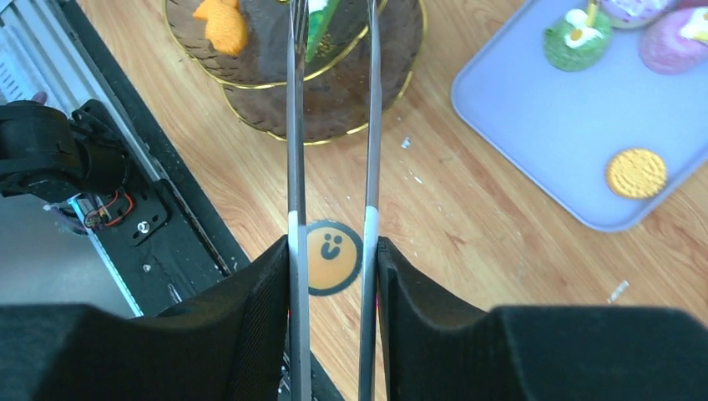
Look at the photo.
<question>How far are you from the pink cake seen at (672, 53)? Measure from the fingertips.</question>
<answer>approximately 371 mm</answer>
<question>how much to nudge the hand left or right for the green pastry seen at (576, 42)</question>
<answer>213 mm to the right</answer>
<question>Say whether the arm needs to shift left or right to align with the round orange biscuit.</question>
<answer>right</answer>
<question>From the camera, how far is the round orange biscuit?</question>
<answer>approximately 333 mm</answer>
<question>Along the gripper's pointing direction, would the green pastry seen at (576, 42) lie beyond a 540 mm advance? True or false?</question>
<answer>false</answer>
